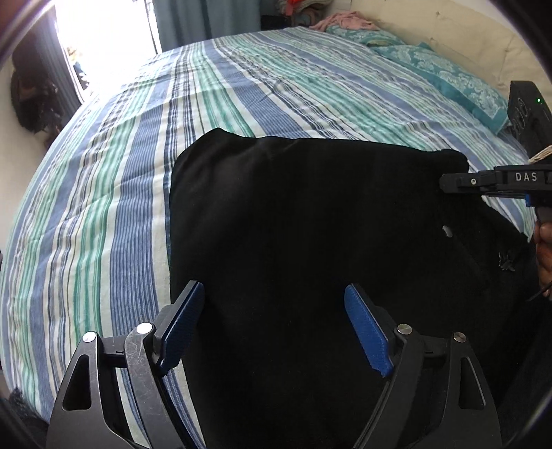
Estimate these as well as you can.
- Where along the depth axis is the spot at pixel (306, 98), counting from the camera?
- Roughly 13.3 inches.
- Where along the depth axis is the spot at pixel (406, 106), counting from the camera?
- Roughly 13.9 inches.
- Where along the depth axis is the spot at pixel (438, 254), counting from the camera?
- Roughly 5.5 inches.
